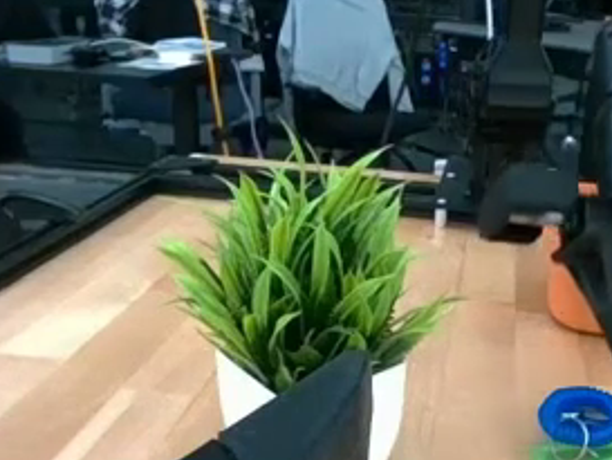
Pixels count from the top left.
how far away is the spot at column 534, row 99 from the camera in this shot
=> ~67.2 cm
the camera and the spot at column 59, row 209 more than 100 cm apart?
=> No
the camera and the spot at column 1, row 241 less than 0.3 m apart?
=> No
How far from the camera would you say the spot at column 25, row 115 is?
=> ~298.6 cm
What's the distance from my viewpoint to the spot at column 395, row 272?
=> ~31.8 cm
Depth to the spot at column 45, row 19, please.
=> ~272.4 cm
